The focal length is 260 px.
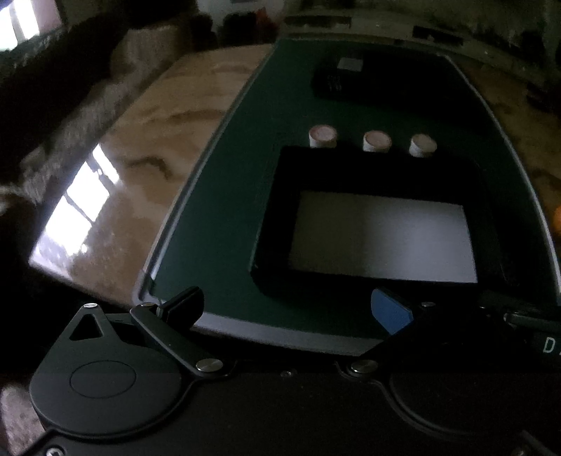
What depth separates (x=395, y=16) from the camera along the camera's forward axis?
1.34 m

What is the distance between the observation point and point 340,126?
0.40 m

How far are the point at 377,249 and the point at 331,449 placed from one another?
257mm

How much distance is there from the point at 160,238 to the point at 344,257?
226 mm

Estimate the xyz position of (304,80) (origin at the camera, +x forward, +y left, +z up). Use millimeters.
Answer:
(504, -40, 313)

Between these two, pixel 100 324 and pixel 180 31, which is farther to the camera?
pixel 180 31

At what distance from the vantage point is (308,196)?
322 millimetres

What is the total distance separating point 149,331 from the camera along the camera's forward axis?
74 mm

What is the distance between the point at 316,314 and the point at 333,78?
1.287 ft

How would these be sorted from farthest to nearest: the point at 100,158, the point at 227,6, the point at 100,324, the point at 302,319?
the point at 227,6 → the point at 100,158 → the point at 302,319 → the point at 100,324

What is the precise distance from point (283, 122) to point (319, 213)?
0.20 m

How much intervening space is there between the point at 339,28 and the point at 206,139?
68.79 inches

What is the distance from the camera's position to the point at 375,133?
350 mm

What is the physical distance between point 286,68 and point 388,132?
326 mm

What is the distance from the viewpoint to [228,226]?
1.031ft

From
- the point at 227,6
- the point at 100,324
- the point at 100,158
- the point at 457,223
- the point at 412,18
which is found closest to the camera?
the point at 100,324

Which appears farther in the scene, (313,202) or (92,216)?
(92,216)

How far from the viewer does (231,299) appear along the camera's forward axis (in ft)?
0.86

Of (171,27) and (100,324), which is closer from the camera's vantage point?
(100,324)

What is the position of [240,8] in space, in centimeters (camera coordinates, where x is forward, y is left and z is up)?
(156.4, 37.1, 176.2)

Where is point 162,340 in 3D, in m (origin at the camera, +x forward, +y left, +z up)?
(0.070, 0.039, -0.036)

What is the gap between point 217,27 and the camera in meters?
1.67

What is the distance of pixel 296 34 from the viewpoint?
1.61 metres
